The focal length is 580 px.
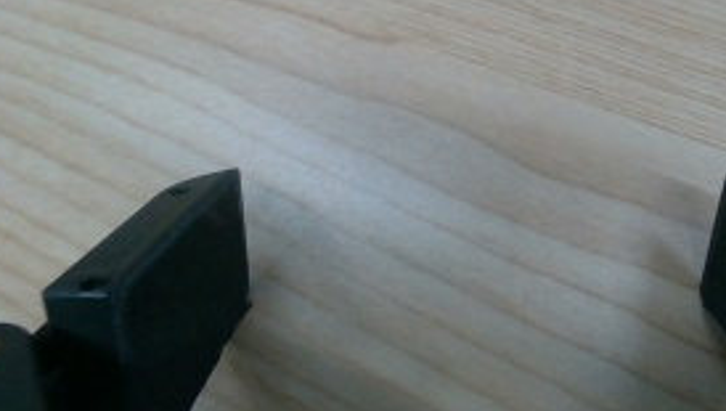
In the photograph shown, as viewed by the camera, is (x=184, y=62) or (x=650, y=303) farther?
(x=184, y=62)

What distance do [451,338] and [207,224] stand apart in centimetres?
4.4

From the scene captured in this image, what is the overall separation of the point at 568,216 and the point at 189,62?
0.086 metres

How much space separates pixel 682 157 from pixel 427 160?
0.050 metres

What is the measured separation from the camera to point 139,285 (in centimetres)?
6.6

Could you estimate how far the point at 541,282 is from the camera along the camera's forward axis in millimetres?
100

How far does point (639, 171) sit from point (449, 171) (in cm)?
3.7

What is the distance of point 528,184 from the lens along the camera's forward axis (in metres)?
0.108

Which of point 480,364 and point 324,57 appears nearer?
point 480,364

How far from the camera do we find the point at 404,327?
0.099m

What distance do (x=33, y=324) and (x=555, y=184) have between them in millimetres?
97

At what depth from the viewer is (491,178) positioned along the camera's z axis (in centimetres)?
10.9

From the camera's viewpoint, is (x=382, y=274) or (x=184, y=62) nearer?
(x=382, y=274)

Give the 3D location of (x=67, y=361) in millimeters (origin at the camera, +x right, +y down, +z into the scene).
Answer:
(-32, 17, 66)

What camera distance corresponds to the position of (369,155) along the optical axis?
0.375 ft

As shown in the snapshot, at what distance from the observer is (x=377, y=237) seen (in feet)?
0.350

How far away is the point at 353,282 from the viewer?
10.3 cm

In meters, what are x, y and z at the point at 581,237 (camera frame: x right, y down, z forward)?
(0.040, 0.006, 0.103)

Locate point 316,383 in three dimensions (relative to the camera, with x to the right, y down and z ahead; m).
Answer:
(-0.007, 0.029, 0.096)

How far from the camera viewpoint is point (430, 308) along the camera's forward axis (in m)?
0.100

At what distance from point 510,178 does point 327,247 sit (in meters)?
0.037
